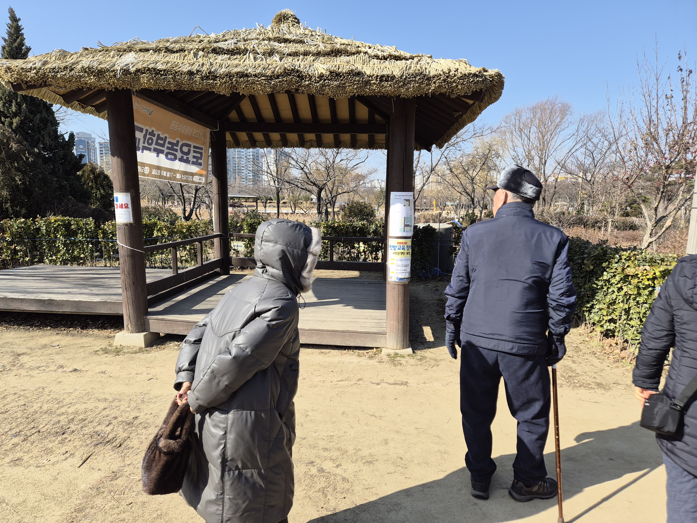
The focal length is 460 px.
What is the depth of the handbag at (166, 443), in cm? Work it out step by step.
Edges: (174, 401), (153, 494)
True size ≈ 37.6 cm
Size in pixels = √((174 − 153)² + (494 − 401)²) = 95 px
Depth = focal length × true size ÷ size in pixels = 460 × 37.6 ÷ 95 = 182.1 cm
